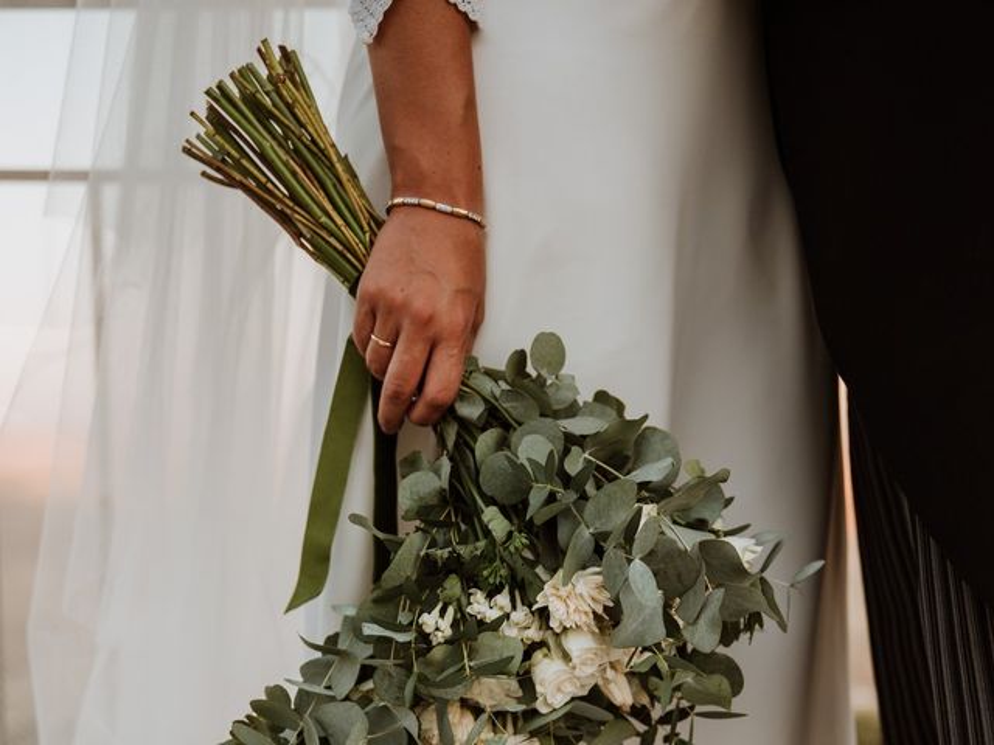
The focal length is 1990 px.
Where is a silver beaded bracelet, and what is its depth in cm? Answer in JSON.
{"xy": [437, 208], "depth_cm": 121.0}
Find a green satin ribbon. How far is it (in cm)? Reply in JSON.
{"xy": [333, 475], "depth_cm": 123.9}
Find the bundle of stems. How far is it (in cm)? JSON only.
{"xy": [286, 162], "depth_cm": 124.2}
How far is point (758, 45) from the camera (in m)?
1.322
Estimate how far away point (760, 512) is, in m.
1.351
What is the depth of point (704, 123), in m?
1.274
